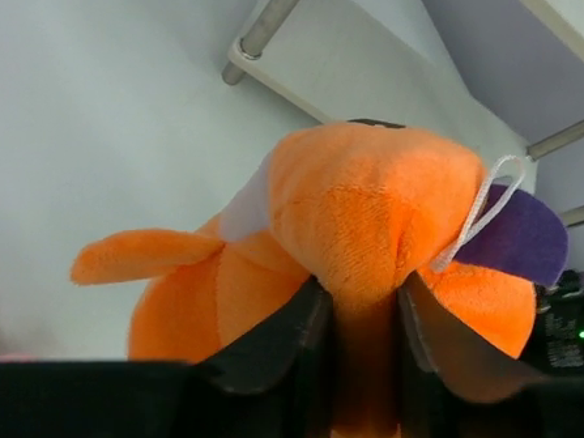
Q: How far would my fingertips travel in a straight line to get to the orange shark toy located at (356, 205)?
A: 3.1 centimeters
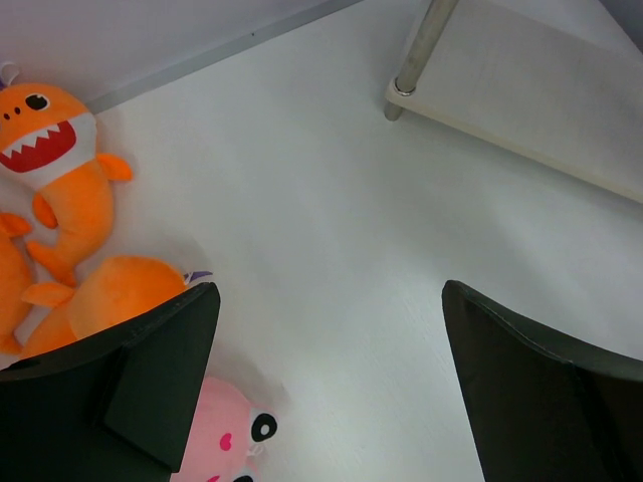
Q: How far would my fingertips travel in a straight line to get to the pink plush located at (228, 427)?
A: 29.9 centimeters
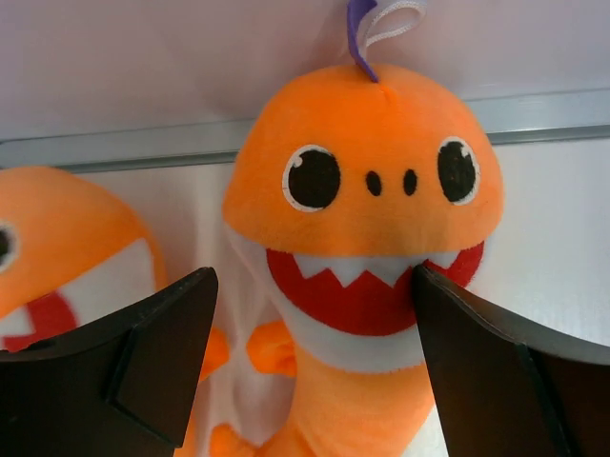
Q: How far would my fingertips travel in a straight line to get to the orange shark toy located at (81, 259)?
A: 9.3 centimeters
